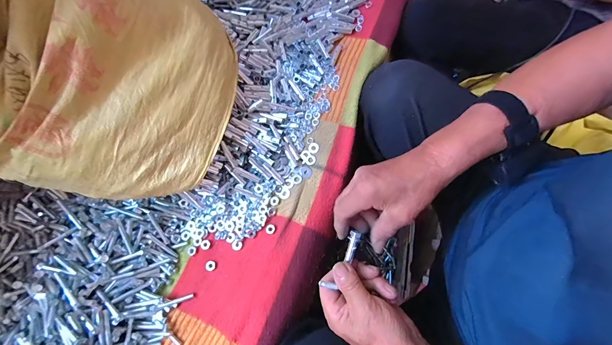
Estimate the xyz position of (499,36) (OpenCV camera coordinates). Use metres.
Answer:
(0.389, -0.273, 0.564)

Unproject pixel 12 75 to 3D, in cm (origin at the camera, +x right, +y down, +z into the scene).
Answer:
(-29.5, -9.8, 28.3)

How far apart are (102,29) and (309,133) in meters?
0.30

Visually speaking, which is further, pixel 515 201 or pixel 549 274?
pixel 515 201

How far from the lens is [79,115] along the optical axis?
319mm

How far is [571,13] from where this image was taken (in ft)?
1.72

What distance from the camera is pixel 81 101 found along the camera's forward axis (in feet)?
1.04

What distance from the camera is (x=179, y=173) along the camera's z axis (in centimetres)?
38.4

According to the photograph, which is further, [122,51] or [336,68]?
[336,68]

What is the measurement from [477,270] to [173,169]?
0.40 meters

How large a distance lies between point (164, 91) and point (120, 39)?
72 millimetres

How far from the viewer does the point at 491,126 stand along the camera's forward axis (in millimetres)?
307

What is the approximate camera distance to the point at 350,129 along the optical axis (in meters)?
0.46

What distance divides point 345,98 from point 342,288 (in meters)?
0.30

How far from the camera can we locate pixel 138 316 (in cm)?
40.4

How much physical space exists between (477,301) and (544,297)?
0.218 ft

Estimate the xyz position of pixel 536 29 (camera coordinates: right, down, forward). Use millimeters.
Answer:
(441, -273, 537)

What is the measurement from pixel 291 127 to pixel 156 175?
0.22 meters

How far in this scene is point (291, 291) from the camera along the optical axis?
0.41 meters

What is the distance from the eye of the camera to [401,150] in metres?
0.47

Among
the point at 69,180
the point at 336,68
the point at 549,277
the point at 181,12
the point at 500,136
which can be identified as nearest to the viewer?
the point at 549,277

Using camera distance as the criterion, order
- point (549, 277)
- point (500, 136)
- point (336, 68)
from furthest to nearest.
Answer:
1. point (336, 68)
2. point (500, 136)
3. point (549, 277)
